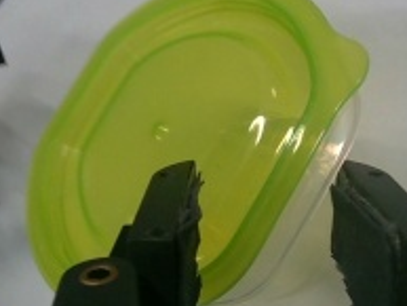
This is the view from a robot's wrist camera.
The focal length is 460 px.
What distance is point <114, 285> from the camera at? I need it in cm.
6.7 cm.

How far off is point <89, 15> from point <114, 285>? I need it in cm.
28.1 cm.

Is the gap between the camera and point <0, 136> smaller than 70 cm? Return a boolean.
True

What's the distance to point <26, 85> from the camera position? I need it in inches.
12.9 in.

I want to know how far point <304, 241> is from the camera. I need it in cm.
15.7 cm.

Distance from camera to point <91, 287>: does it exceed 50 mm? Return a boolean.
True

